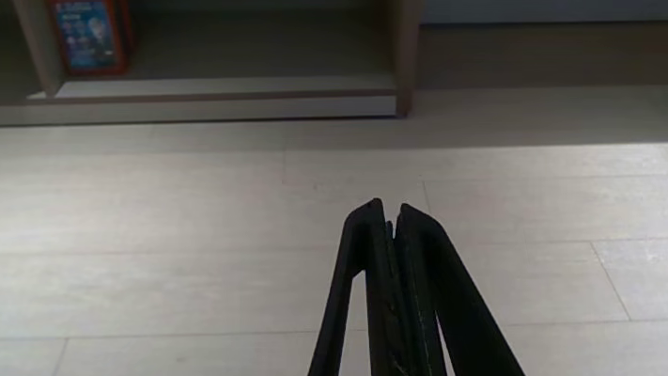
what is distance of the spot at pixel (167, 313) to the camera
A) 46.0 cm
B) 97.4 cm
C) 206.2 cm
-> B
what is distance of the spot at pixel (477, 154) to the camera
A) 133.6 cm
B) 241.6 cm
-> A
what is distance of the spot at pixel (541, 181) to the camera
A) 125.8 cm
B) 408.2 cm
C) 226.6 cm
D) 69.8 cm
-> A
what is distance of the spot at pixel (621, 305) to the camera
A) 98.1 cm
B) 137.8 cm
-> A
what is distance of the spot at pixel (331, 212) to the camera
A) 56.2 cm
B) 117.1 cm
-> B
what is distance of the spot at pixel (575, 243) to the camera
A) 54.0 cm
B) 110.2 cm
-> B
